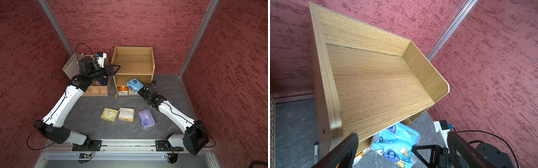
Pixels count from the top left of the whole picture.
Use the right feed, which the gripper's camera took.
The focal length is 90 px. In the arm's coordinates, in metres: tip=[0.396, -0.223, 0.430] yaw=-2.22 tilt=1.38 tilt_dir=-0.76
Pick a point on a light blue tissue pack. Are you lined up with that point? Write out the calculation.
Light blue tissue pack: pixel (394, 147)
Where the gripper would land if lowered straight down: (372, 161)
Gap right in the image ≈ 0.086 m
Gap up in the image ≈ 0.062 m
Image right, in the arm's axes = (cos(yaw), sin(yaw)) = (cos(-2.22), sin(-2.22)) = (-0.605, -0.797)
Image up, in the arm's axes = (-sin(yaw), cos(yaw)) = (0.797, -0.605)
Move = gap right × image right + gap up × image up = 0.086 × (-0.605, -0.797) + 0.062 × (0.797, -0.605) = (-0.003, -0.106) m
Goal = tip + move = (0.396, -0.223) + (-0.003, -0.106) = (0.393, -0.329) m
Distance to move = √((-0.003)² + (-0.106)²) = 0.106 m
Lined up (within 0.02 m)? 0.106 ≥ 0.02, so no
